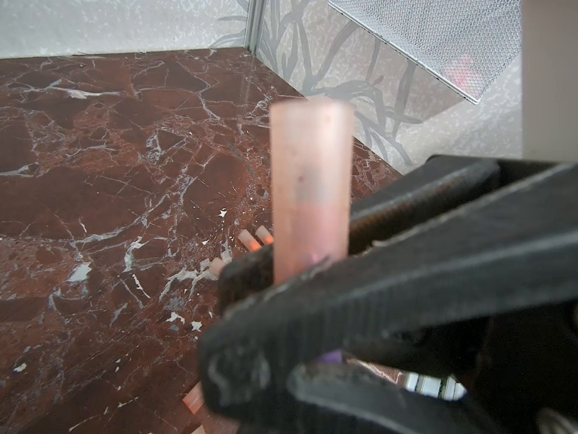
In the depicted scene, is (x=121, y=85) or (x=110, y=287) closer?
(x=110, y=287)

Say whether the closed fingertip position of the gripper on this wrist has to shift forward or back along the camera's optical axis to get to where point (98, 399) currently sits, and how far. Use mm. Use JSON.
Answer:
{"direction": "forward", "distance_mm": 120}

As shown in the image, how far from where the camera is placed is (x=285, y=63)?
2.365 ft

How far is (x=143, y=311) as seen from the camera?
0.846 ft

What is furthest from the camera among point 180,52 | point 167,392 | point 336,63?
point 336,63

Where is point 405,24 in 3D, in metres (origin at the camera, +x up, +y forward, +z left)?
(0.342, 0.444, -0.223)

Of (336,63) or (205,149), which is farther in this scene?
(336,63)

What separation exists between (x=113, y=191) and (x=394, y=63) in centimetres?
59.9

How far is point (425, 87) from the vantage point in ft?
1.735

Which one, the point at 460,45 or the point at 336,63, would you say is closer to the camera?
the point at 460,45

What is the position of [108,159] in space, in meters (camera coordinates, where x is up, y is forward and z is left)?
(0.073, 0.351, 0.242)

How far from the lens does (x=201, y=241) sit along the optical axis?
1.046 feet

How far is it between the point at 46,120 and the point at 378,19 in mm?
570

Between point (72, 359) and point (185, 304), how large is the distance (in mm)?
91

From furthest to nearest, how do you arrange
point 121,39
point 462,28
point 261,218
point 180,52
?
1. point 180,52
2. point 121,39
3. point 462,28
4. point 261,218

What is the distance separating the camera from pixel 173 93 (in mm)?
479

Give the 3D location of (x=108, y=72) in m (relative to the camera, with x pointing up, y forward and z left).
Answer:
(0.237, 0.457, 0.315)

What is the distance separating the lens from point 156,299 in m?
0.268

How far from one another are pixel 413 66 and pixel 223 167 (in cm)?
47.4

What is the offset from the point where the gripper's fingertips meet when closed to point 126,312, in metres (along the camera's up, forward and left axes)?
(-0.037, 0.160, 0.165)

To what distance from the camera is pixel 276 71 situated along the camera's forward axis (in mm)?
750

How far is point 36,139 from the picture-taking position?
1.111 feet

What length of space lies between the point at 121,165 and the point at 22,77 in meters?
0.209

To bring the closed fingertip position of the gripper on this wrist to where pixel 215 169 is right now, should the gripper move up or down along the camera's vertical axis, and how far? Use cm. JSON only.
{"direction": "up", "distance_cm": 12.1}

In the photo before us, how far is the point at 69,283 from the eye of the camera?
256 millimetres

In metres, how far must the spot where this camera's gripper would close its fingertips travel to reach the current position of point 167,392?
0.198
